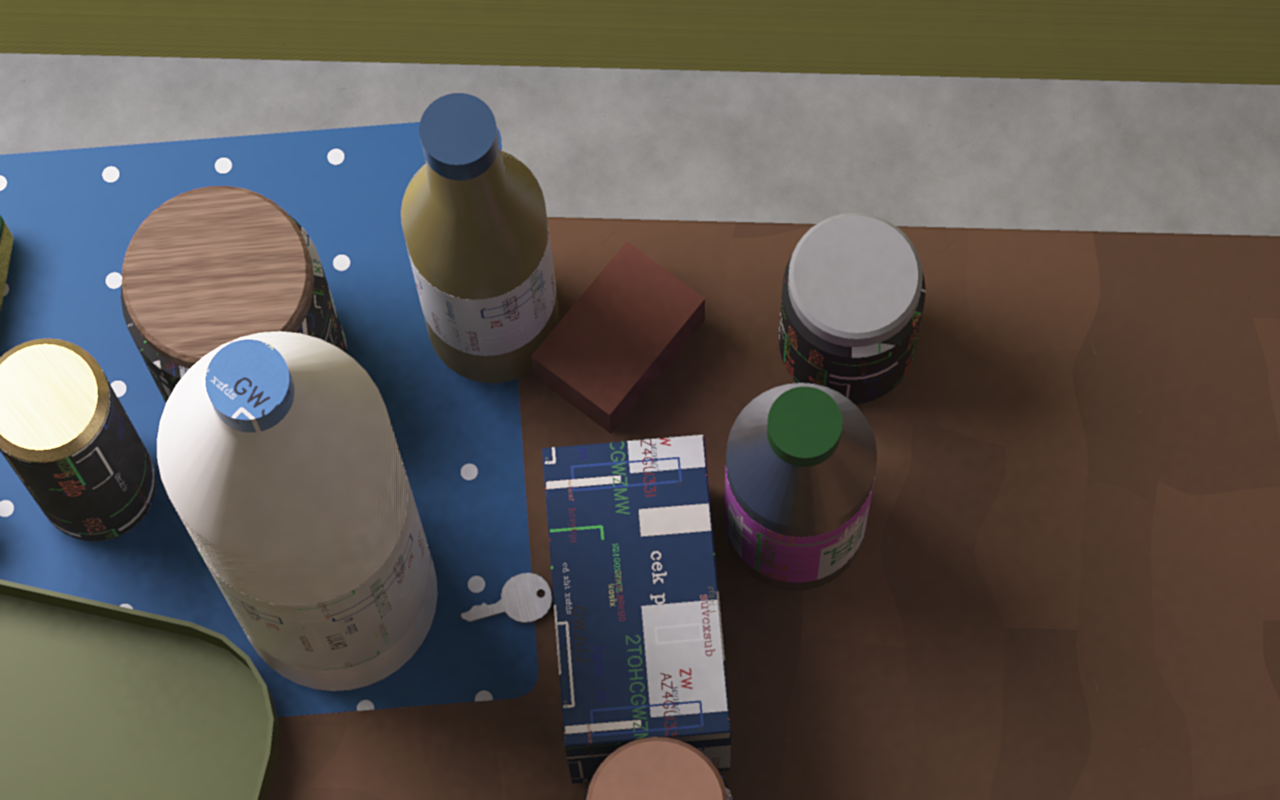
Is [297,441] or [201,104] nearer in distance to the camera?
[297,441]

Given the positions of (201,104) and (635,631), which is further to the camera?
(201,104)

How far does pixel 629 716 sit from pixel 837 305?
0.641ft

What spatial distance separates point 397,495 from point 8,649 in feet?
0.87

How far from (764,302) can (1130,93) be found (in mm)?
796

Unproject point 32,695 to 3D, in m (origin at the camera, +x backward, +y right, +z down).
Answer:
(-1.476, -0.266, 0.129)

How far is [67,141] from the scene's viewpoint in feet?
7.42

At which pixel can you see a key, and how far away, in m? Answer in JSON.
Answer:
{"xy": [517, 601], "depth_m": 1.485}

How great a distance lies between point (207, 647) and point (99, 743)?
6.2 centimetres

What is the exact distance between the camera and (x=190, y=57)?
227.7cm

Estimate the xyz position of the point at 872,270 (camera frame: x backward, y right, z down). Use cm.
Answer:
(-143.1, 9.9, -5.5)

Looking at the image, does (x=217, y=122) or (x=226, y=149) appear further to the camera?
(x=217, y=122)

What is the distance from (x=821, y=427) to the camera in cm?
135.0

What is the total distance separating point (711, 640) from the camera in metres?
1.40

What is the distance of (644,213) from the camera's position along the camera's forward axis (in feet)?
7.34

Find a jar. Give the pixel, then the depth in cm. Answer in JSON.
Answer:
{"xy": [220, 279], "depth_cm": 140.3}

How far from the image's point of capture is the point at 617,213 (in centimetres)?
223.9

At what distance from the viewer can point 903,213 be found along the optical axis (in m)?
2.24

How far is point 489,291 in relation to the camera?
1400mm
